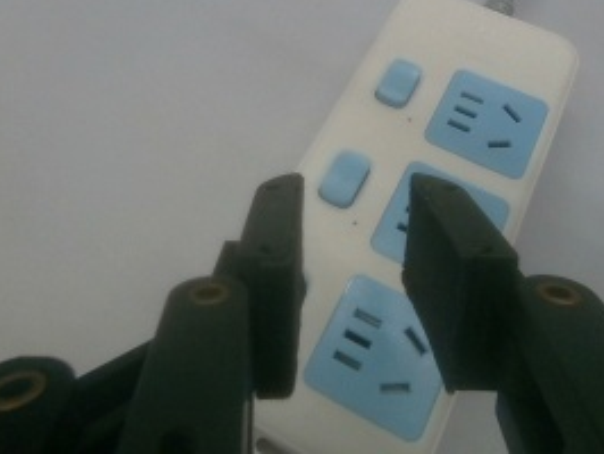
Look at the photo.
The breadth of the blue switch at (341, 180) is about 12 mm.
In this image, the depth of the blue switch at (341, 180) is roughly 159 mm.
